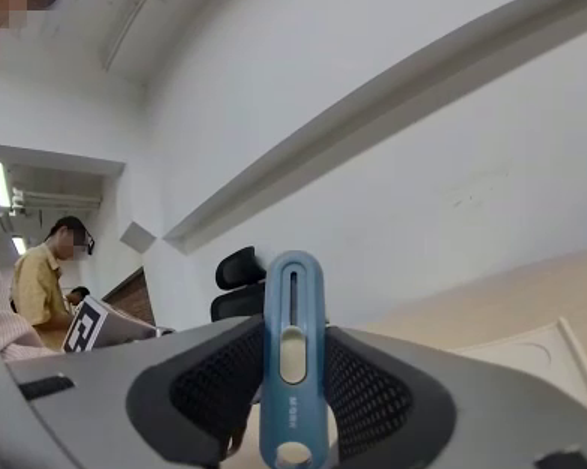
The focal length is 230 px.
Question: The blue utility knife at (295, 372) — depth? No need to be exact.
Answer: 10cm.

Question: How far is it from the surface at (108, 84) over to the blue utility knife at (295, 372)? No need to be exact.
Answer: 251cm.

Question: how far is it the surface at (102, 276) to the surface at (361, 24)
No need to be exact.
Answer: 382cm.

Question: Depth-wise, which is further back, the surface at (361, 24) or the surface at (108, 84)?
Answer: The surface at (108, 84).

